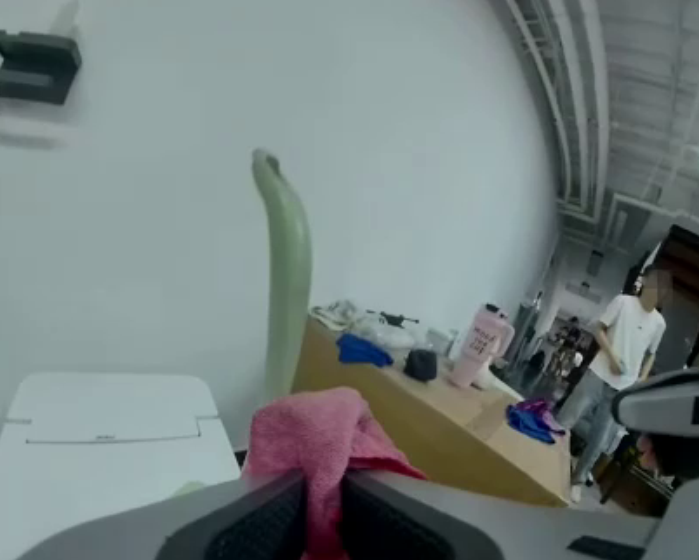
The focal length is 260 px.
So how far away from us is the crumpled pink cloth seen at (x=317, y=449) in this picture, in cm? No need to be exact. The depth is 9 cm.
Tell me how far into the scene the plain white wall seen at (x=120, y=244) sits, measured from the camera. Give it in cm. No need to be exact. About 43 cm from the camera.
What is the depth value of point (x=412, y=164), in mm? 949 mm or so.
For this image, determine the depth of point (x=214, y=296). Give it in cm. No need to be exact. Estimated at 60 cm.
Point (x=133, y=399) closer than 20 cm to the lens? no
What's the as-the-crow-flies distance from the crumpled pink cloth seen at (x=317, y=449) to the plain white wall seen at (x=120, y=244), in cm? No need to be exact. Roughly 59 cm.
